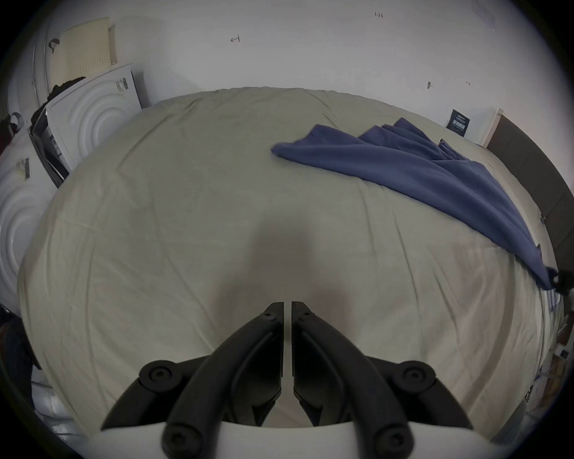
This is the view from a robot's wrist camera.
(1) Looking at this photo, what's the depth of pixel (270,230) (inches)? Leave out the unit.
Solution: 6.1
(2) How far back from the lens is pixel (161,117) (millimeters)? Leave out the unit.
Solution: 384
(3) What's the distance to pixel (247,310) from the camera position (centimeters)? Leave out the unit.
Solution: 11.7
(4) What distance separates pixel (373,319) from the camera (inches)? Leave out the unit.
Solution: 4.4
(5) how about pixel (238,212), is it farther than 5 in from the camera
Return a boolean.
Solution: True
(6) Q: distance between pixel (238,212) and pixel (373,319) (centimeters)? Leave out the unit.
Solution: 15.0
